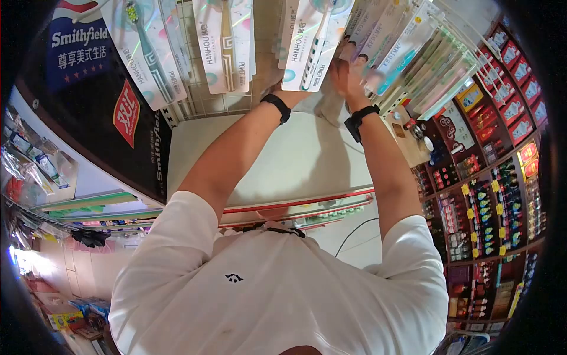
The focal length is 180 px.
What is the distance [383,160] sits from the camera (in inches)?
12.22

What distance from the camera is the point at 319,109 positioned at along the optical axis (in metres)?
0.566

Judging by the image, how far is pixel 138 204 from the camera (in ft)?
1.383

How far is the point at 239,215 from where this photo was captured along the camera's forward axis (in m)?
0.646

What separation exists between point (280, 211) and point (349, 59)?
733 millimetres

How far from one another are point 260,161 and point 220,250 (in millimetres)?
270

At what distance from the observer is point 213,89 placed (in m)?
0.264

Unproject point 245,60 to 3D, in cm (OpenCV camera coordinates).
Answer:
(-4.6, -16.0, 22.1)

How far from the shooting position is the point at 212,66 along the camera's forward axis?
0.720 ft

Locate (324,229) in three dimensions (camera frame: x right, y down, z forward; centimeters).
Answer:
(41.2, 50.2, 150.1)

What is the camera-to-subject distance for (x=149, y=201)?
45.5cm

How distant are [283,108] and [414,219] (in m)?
0.324

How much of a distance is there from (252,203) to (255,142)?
0.185 m

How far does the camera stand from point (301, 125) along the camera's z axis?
544 mm

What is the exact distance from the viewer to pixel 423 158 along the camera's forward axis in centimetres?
139.2

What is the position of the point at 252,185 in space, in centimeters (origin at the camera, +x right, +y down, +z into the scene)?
(-6.5, 3.3, 46.7)

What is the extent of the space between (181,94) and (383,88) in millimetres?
362

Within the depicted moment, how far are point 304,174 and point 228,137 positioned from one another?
25.6 centimetres
